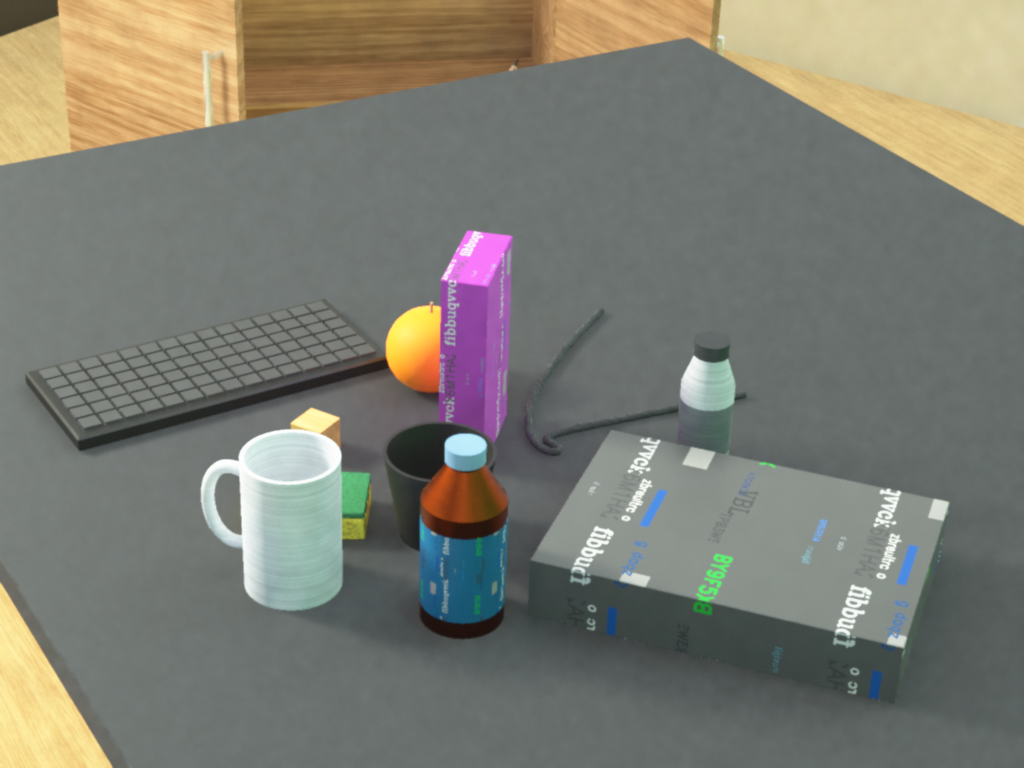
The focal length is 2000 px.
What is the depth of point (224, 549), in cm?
158.9
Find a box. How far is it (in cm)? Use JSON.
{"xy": [476, 333], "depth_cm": 163.4}
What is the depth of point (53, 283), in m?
1.969
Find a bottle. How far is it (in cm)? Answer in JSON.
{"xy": [707, 395], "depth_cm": 163.6}
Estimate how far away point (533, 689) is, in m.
1.450
